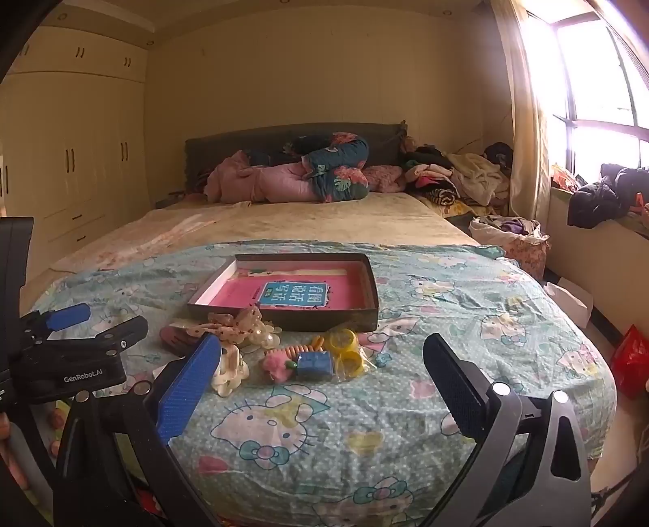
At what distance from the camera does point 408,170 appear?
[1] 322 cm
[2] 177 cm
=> 2
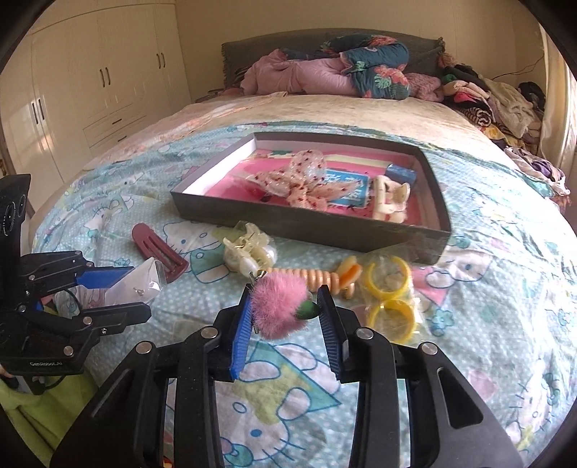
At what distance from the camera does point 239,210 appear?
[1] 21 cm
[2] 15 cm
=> 1
